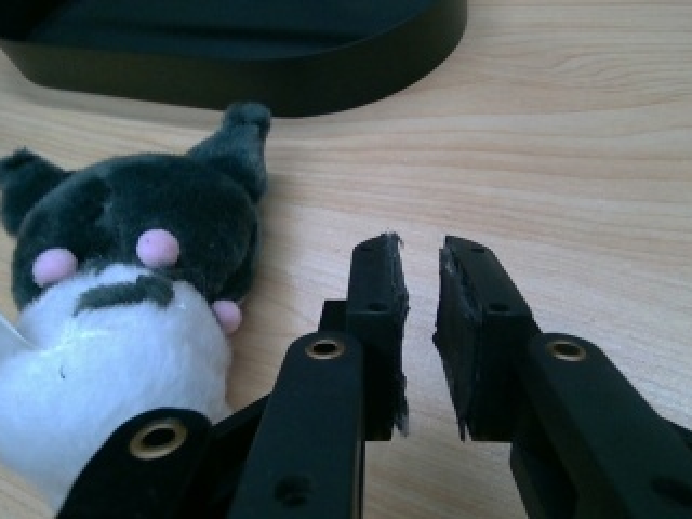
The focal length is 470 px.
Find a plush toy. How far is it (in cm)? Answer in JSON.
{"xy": [132, 228], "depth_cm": 12.4}
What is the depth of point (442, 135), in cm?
19.4
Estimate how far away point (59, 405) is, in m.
0.092
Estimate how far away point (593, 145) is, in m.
0.177
